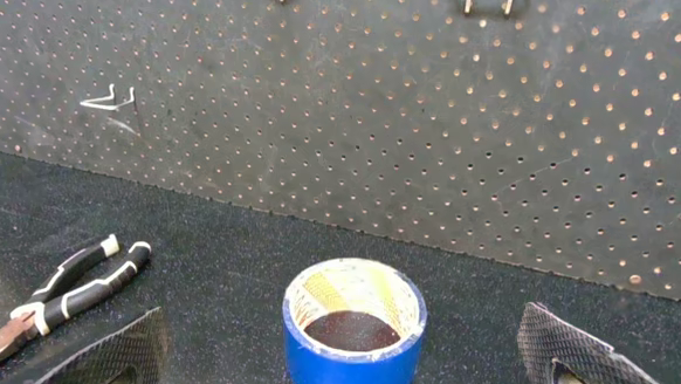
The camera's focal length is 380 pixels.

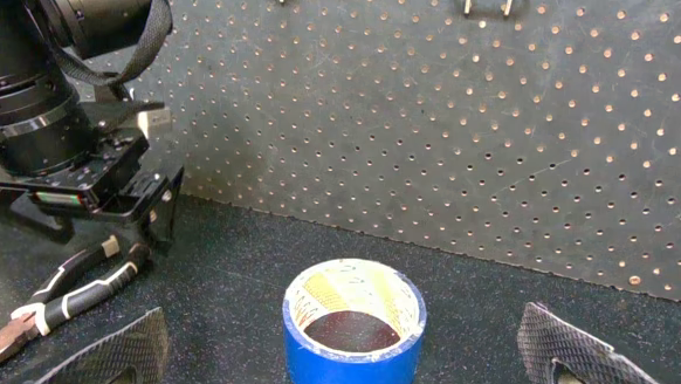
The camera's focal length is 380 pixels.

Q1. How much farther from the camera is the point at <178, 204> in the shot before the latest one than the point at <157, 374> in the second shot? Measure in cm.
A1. 34.3 cm

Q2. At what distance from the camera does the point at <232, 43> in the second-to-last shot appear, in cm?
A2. 36.1 cm

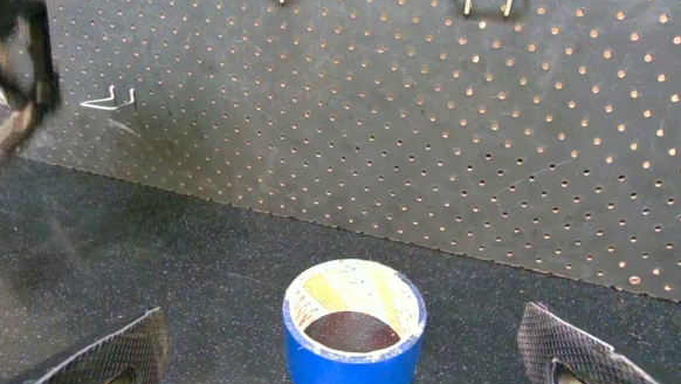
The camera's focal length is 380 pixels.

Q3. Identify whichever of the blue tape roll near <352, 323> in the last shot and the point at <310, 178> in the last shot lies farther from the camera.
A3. the point at <310, 178> in the last shot

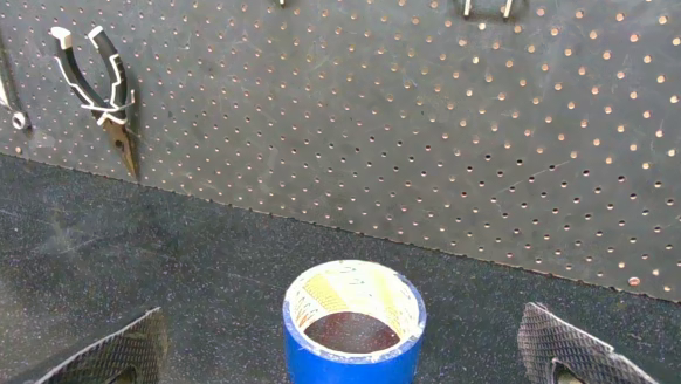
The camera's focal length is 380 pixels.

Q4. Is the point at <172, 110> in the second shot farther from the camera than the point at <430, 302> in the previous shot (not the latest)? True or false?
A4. true

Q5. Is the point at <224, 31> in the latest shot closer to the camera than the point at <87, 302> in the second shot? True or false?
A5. false

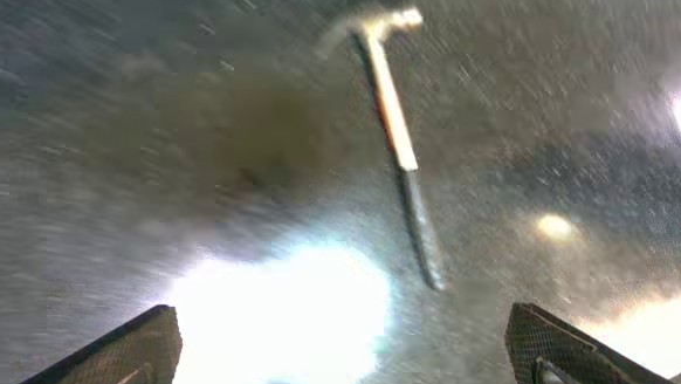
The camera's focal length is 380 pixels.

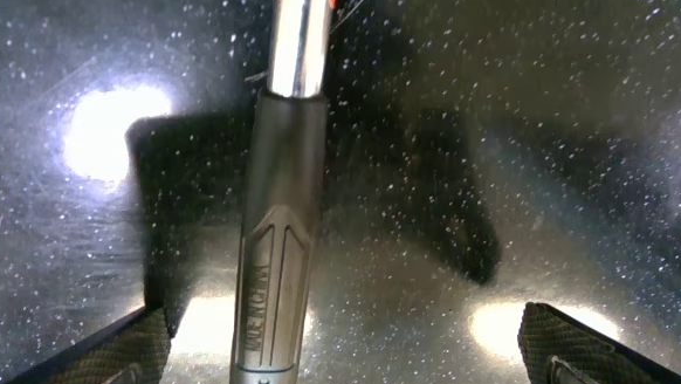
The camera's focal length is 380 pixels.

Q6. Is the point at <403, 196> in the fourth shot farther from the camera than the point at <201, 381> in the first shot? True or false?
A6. true

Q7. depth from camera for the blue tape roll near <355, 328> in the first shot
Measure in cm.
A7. 29.2 cm

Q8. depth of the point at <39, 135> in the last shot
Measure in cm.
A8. 9.0 cm

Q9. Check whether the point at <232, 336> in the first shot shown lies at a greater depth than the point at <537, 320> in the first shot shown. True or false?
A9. true

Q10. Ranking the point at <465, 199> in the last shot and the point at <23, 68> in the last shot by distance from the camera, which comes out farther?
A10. the point at <465, 199> in the last shot

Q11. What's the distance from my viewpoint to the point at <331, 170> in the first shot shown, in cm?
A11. 38.2 cm

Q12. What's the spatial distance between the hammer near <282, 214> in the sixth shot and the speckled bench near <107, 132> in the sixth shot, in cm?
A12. 4.7 cm

